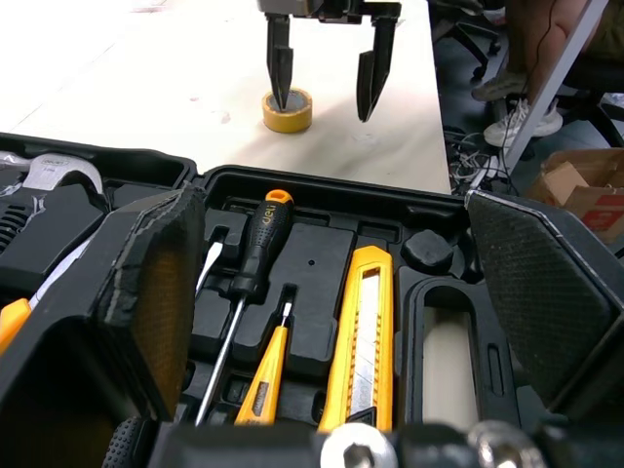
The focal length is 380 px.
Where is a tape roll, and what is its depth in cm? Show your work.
Position in the image: (295, 119)
Endpoints: (263, 110), (311, 110)
Apparent span = 311 - 263 = 48 px
Actual span ≈ 4.1 cm
Distance = focal length * actual span / apparent span = 380 * 4.1 / 48 = 32.5 cm
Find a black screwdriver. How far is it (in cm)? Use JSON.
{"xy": [271, 221], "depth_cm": 23.5}
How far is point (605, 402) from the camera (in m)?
0.060
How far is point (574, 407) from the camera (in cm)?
6.5
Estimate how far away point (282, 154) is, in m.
0.320
